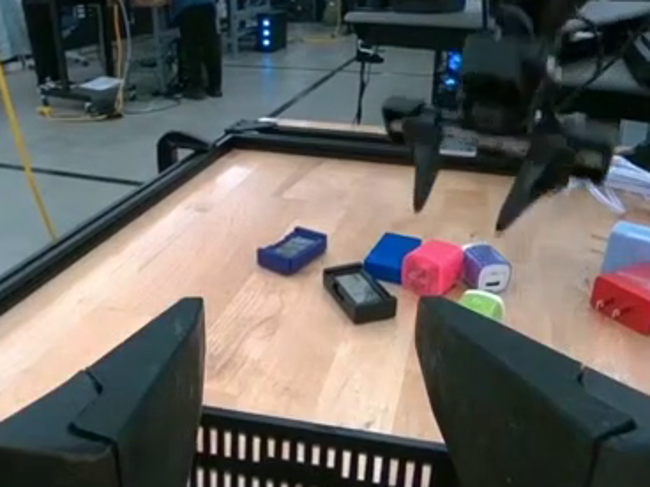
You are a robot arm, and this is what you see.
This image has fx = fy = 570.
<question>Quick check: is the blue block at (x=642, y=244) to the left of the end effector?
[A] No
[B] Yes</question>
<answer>[A] No</answer>
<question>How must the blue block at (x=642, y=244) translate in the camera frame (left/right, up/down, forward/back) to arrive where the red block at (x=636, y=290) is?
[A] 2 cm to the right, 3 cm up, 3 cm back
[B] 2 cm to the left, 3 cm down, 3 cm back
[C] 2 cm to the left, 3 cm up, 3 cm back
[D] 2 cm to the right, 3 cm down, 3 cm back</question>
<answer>[B] 2 cm to the left, 3 cm down, 3 cm back</answer>
